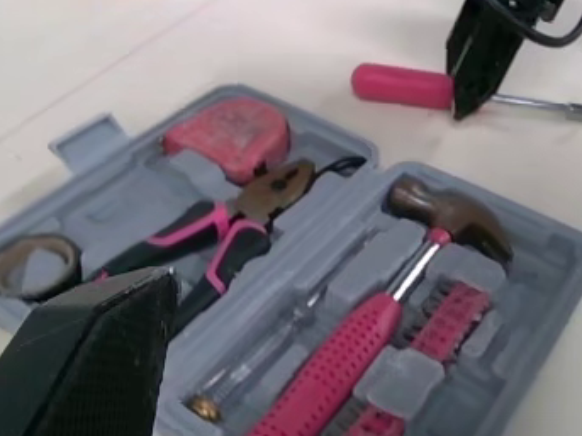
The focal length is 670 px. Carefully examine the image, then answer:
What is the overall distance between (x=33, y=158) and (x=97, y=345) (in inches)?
13.88

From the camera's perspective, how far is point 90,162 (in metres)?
0.36

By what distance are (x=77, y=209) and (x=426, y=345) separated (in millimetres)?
191

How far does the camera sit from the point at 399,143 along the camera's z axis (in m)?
0.40

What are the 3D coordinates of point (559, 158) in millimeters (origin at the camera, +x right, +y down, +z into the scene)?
(162, -36, 392)

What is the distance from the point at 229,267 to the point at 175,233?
0.04m

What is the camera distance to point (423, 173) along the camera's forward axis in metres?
0.36

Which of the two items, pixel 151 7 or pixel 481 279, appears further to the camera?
pixel 151 7

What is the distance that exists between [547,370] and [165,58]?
1.081 feet

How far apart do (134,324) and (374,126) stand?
0.35 meters

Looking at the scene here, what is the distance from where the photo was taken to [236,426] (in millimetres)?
260

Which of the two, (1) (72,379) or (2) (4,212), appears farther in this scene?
(2) (4,212)

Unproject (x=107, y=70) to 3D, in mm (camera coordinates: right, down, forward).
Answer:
(-123, -100, 465)

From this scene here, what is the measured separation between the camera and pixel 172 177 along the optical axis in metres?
0.36

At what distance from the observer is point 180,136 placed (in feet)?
1.26

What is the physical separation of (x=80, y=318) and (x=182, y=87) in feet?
1.28

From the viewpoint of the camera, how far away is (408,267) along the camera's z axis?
31.4cm

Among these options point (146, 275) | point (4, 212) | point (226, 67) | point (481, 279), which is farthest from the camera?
point (226, 67)

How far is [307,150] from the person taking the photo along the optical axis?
1.265 feet

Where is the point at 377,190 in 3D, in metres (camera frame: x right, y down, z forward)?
(0.046, -0.014, 0.349)

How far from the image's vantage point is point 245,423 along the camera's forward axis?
0.26m

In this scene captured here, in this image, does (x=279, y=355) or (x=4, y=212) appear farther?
(x=4, y=212)

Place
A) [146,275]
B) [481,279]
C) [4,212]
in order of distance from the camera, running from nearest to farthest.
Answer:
[146,275] < [481,279] < [4,212]
